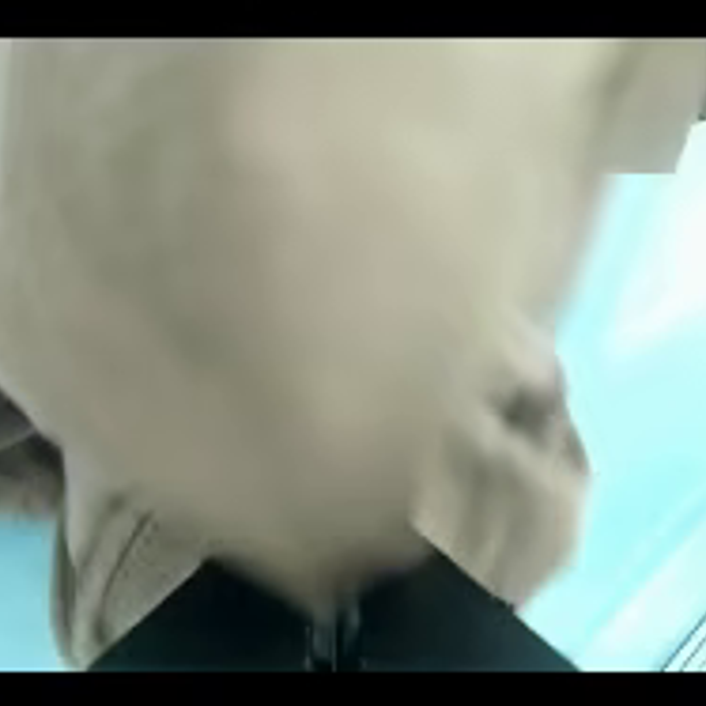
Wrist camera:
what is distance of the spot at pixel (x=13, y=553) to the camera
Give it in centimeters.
23.5 cm

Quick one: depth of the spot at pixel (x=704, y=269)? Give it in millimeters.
466 mm

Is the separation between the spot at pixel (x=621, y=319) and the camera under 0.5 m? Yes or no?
yes

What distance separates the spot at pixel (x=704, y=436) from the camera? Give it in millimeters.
480 mm

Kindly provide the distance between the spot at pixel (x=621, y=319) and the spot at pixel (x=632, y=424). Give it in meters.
0.053 m

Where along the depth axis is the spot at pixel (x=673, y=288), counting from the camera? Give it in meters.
0.449 m

